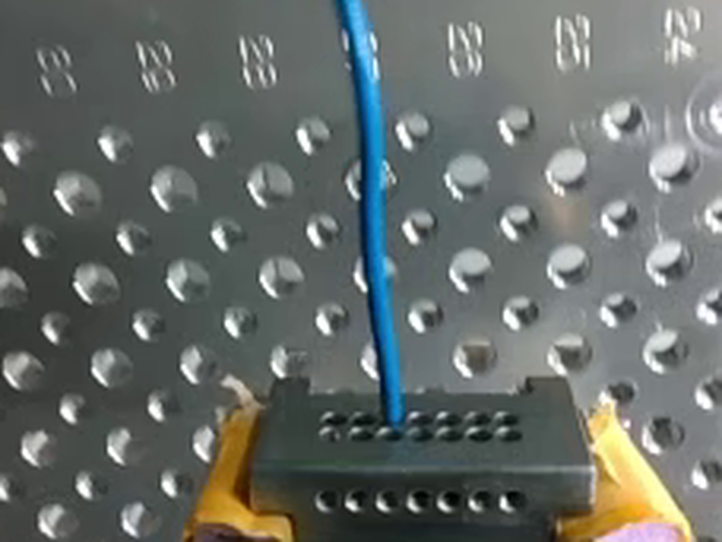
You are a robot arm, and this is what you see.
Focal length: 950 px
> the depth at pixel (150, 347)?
Estimated at 21.0 cm.
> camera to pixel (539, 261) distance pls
19.4 cm, roughly.
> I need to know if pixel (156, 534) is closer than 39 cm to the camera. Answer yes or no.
yes
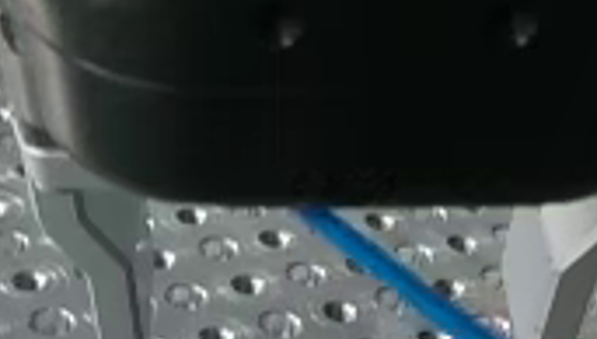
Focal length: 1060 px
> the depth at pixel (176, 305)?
Estimated at 21.3 cm.
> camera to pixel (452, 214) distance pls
25.8 cm, roughly.
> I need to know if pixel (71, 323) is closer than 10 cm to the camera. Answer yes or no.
no
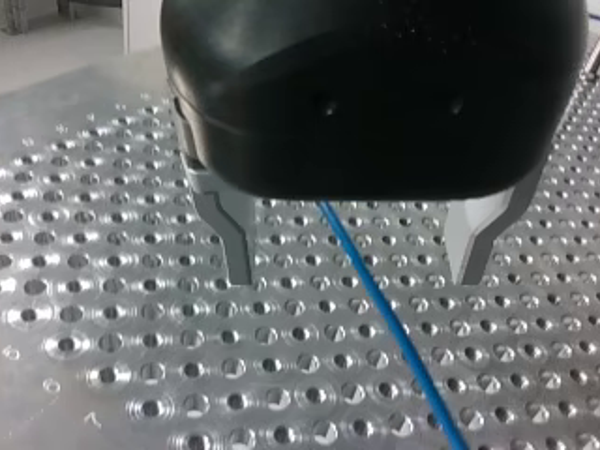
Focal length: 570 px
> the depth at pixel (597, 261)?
Estimated at 29.8 cm.
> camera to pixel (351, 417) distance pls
19.9 cm, roughly.
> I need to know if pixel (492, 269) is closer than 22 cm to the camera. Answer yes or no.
no
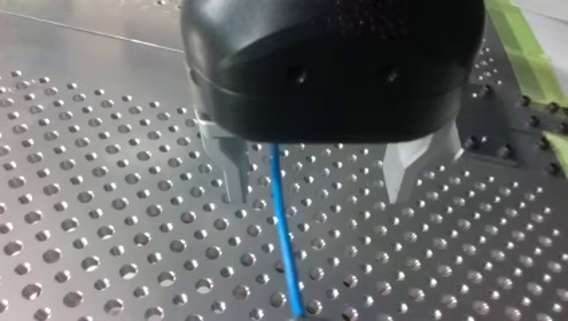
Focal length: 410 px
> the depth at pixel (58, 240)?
Estimated at 22.0 cm.
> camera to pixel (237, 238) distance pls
24.0 cm, roughly.
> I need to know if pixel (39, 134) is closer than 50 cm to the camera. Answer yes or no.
yes
